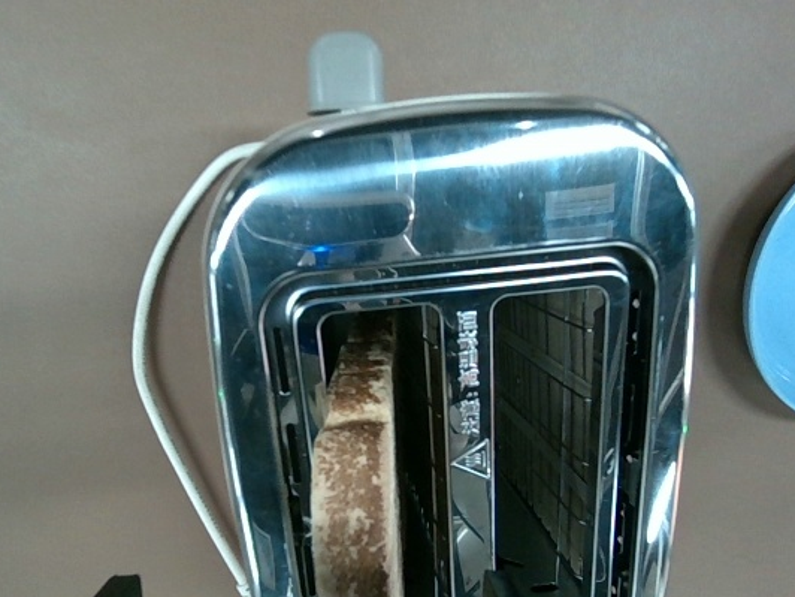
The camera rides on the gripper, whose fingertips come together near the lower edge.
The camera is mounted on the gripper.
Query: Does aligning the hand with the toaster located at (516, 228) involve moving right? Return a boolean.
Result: True
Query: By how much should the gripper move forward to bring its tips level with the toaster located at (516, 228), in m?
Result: 0.009 m
